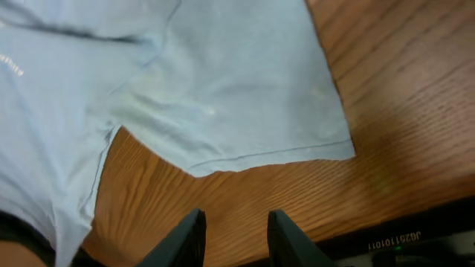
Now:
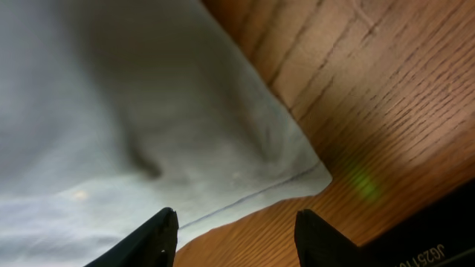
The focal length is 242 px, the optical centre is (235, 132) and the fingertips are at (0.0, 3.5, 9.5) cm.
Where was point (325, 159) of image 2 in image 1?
[355, 140]
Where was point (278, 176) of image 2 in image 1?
[323, 140]
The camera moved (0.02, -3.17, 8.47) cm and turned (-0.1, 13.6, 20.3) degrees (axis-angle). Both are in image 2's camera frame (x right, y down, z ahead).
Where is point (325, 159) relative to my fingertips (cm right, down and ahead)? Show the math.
Match in image 1: (355, 140)
Lens distortion: small
Corrected for the turn = (355, 140) rotated by (0.1, -13.6, -20.3) degrees = (287, 110)
Shift in y = 110 - 159 = -49 px
Pixels from centre = 110 - 132 = -22 px
Depth = (focal length * move down - pixels from centre * move ahead) / shift = (242 * (-3.17) - (-22) * 8.47) / (-49) = (-767.14 - (-186.34)) / (-49) = -580.8 / (-49) = 11.9 cm
Right of the camera = (x - centre x) * depth / focal length = (325 - 235) * 11.9 / 242 = 4.4 cm
Down from the camera = (y - centre y) * depth / focal length = (159 - 132) * 11.9 / 242 = 1.3 cm
Offset = (right, down, depth) - fingertips = (4.4, 1.3, 11.9) - (0.0, 3.5, 9.5) = (4.4, -2.2, 2.4) cm
Would closing now pinch that exact spot? no
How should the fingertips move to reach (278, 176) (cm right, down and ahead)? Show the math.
Match in image 1: (323, 140)
Lens distortion: small
Corrected for the turn = (323, 140) rotated by (0.1, -13.6, -20.3) degrees = (261, 120)
Shift in y = 120 - 176 = -56 px
Pixels from centre = 120 - 132 = -12 px
Depth = (focal length * move down - pixels from centre * move ahead) / shift = (242 * (-3.17) - (-12) * 8.47) / (-56) = (-767.14 - (-101.64)) / (-56) = -665.5 / (-56) = 11.9 cm
Right of the camera = (x - centre x) * depth / focal length = (278 - 235) * 11.9 / 242 = 2.1 cm
Down from the camera = (y - centre y) * depth / focal length = (176 - 132) * 11.9 / 242 = 2.2 cm
Offset = (right, down, depth) - fingertips = (2.1, 2.2, 11.9) - (0.0, 3.5, 9.5) = (2.1, -1.3, 2.4) cm
Would closing now pinch that exact spot? no
